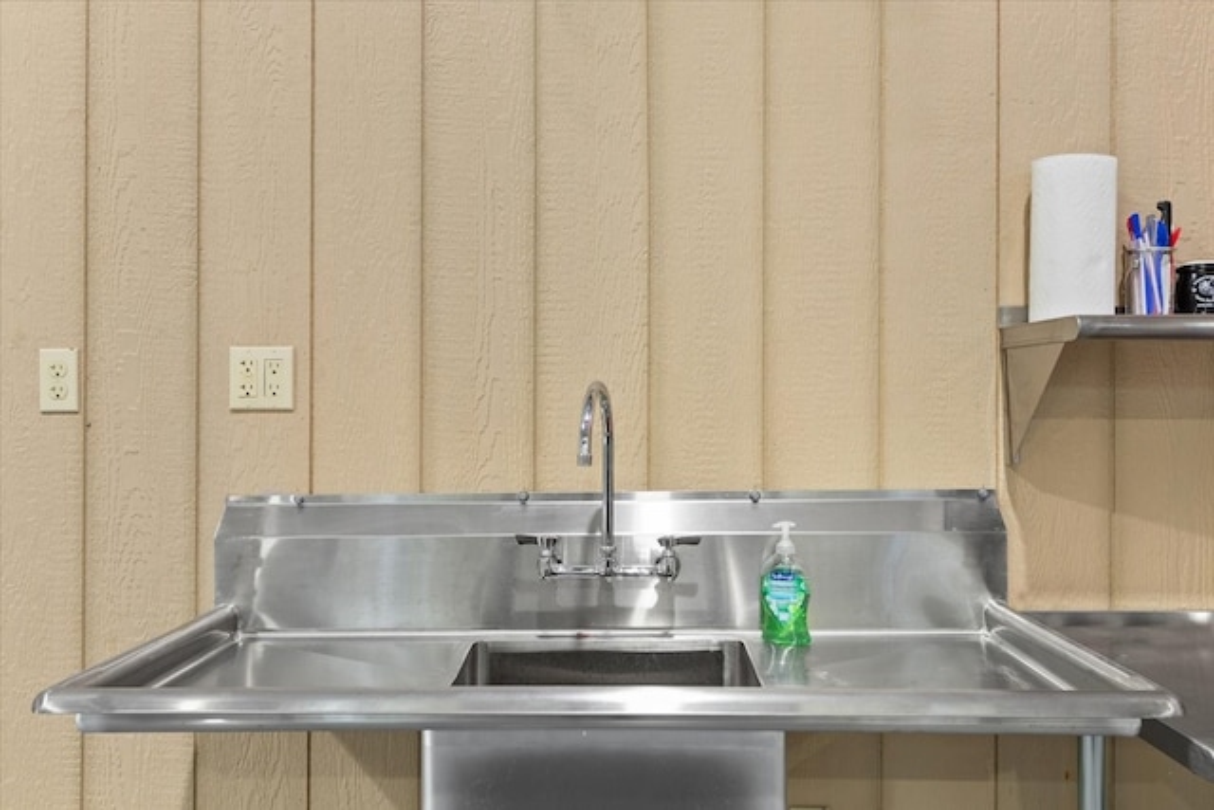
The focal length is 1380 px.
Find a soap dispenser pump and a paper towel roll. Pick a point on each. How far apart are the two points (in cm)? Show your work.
Soap dispenser pump: pixel (784, 594), depth ≈ 226.4 cm
Paper towel roll: pixel (1072, 236), depth ≈ 231.8 cm
Difference across the image ≈ 77.3 cm
Depth difference = 231.8 - 226.4 = 5.4 cm
Total distance = √(difference across the image² + depth difference²) = √(77.3² + 5.4²) = 77.5 cm
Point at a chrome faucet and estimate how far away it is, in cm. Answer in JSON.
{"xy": [607, 513], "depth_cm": 229.1}
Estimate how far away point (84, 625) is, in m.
2.455
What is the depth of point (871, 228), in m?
2.447
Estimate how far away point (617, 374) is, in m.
2.450
